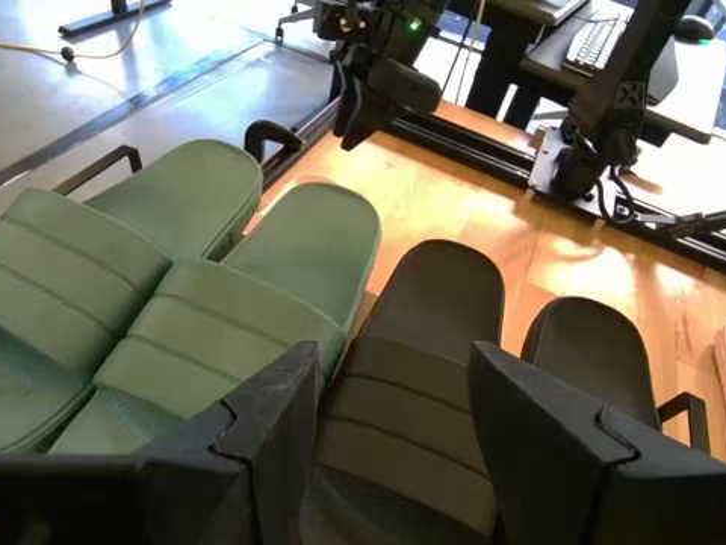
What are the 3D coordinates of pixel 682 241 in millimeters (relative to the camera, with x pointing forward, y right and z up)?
(693, 449, 43)

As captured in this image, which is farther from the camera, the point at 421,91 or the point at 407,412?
the point at 421,91

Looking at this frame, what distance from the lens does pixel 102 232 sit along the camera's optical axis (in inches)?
8.58

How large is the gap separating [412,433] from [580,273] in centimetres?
49.8

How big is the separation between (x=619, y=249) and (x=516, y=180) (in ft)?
0.559

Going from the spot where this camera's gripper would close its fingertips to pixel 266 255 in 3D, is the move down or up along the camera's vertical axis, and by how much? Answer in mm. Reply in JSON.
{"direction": "up", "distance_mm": 30}

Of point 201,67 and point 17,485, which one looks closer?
point 17,485

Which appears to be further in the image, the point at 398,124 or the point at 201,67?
the point at 201,67

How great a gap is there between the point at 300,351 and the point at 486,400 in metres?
0.037

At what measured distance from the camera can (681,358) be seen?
558mm

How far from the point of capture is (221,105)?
2.232 m

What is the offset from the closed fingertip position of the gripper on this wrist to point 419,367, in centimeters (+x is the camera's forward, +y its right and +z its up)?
(10.8, 1.7, -2.2)

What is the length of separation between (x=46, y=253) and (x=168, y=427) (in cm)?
9.3

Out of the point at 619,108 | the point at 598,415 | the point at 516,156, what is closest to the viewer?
the point at 598,415

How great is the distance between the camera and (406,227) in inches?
24.53

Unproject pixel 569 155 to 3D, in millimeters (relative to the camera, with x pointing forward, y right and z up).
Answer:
(707, 295, 168)

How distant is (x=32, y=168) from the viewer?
5.638ft

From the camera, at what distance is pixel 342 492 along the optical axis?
19.7 centimetres

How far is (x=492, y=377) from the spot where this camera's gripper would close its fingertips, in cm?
2.5

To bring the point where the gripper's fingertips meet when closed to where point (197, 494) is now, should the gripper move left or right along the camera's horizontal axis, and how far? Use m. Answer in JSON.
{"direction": "left", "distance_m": 0.022}

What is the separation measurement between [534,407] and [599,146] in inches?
26.50

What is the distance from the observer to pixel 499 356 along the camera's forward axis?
0.096 m

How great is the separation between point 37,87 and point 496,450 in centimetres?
255.6

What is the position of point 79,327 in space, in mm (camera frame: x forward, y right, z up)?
(198, -117, -23)

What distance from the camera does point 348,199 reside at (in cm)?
32.5

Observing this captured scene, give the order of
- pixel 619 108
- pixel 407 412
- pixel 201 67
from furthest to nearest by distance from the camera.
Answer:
pixel 201 67, pixel 619 108, pixel 407 412

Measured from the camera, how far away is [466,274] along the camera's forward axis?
300 millimetres
